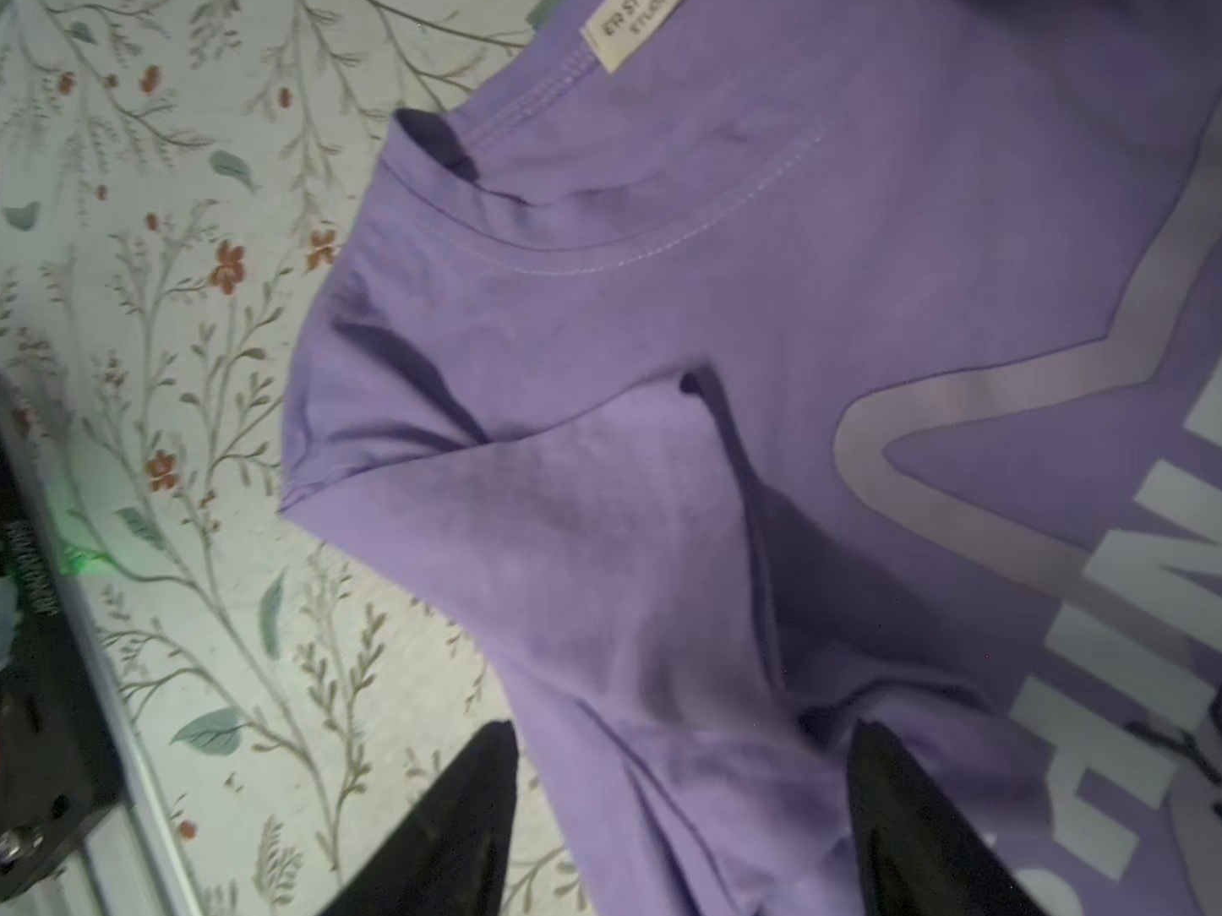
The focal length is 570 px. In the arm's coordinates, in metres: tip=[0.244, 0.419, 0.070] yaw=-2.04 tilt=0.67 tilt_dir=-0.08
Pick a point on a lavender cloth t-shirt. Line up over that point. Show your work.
Lavender cloth t-shirt: at (1071, 249)
Going straight down, the gripper lands at: (732, 680)
Offset right in the image ≈ 0.082 m
Offset up in the image ≈ 0.095 m
Image right, in the arm's axes = (cos(yaw), sin(yaw)) = (cos(-2.04), sin(-2.04)) = (-0.452, -0.892)
Image up, in the arm's axes = (-sin(yaw), cos(yaw)) = (0.892, -0.452)
Move = offset right × image right + offset up × image up = 0.082 × (-0.452, -0.892) + 0.095 × (0.892, -0.452) = (0.048, -0.116) m
Goal = tip + move = (0.244, 0.419) + (0.048, -0.116) = (0.292, 0.303) m
Distance to move = √(0.048² + (-0.116)²) = 0.126 m
Lined up to begin with (within 0.02 m)? 0.126 ≥ 0.02, so no
